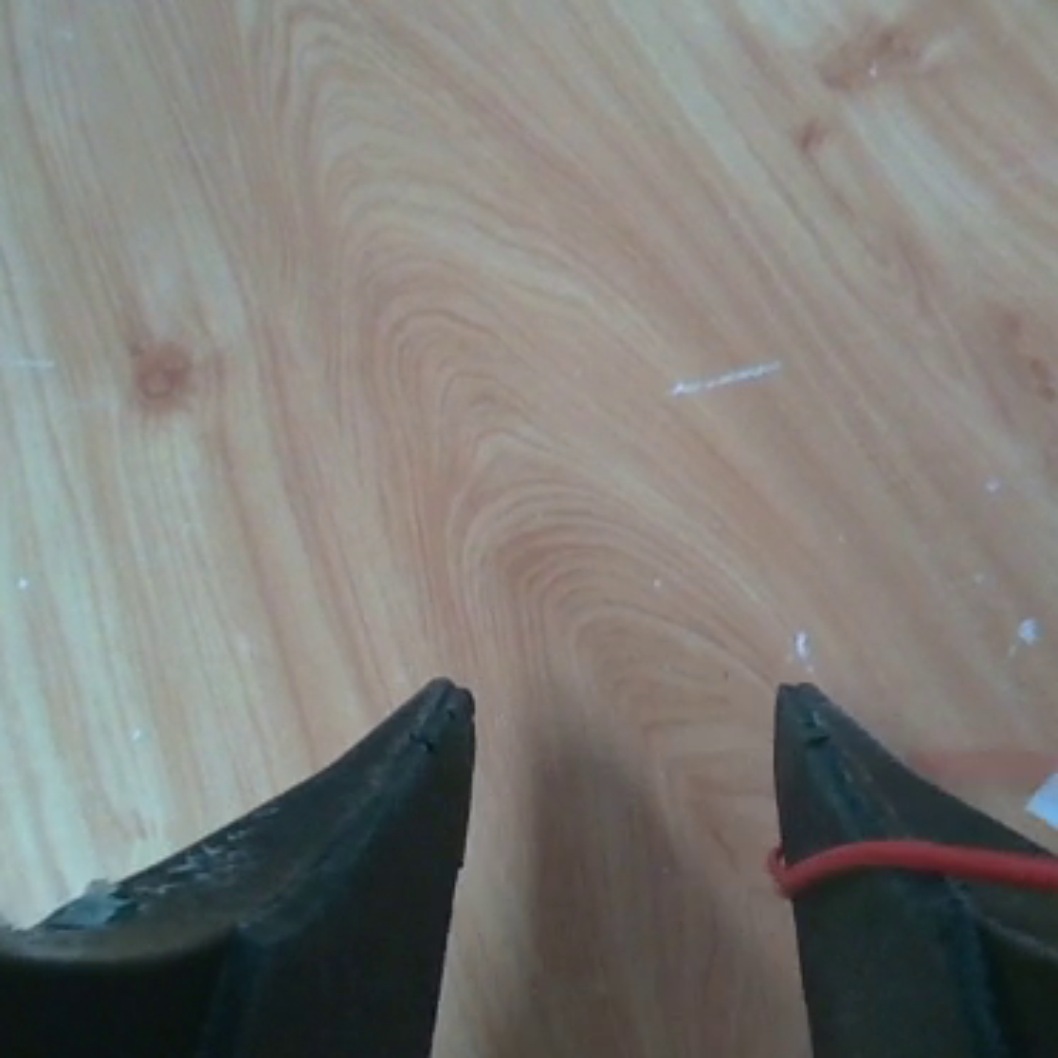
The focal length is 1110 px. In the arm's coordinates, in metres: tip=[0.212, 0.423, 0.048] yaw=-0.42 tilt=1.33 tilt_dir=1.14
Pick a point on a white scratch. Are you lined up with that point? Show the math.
White scratch: at (772, 368)
Where the gripper would land, going straight down: (578, 771)
Gap right in the picture ≈ 0.035 m
Gap up in the picture ≈ 0.079 m
Picture right, in the arm's axes = (cos(yaw), sin(yaw)) = (cos(-0.42), sin(-0.42)) = (0.913, -0.408)
Picture up, in the arm's axes = (-sin(yaw), cos(yaw)) = (0.408, 0.913)
Move = gap right × picture right + gap up × picture up = 0.035 × (0.913, -0.408) + 0.079 × (0.408, 0.913) = (0.064, 0.058) m
Goal = tip + move = (0.212, 0.423) + (0.064, 0.058) = (0.276, 0.481) m
Distance to move = √(0.064² + 0.058²) = 0.086 m
Lined up (within 0.02 m)? 0.086 ≥ 0.02, so no
